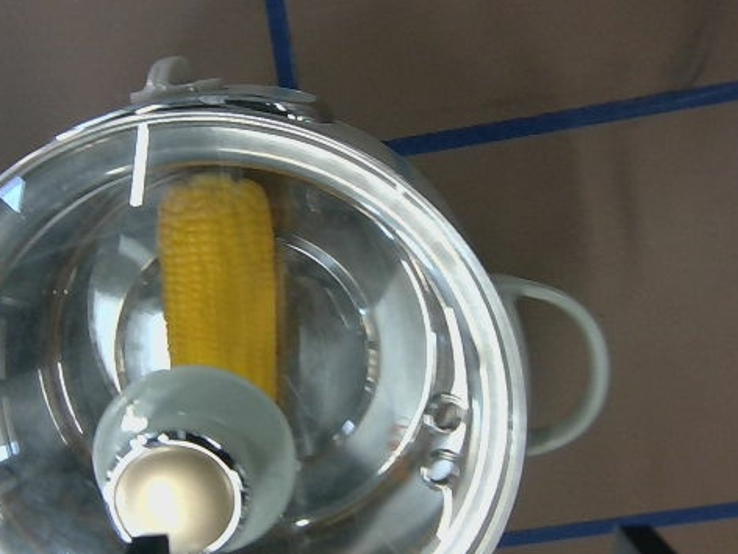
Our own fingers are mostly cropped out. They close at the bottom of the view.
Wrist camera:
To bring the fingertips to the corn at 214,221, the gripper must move 0.060 metres to the left, 0.069 metres up and 0.138 metres forward.
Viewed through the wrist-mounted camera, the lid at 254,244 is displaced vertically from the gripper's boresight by 0.059 metres up.
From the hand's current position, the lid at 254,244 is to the left.
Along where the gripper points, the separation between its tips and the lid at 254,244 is 0.140 metres.
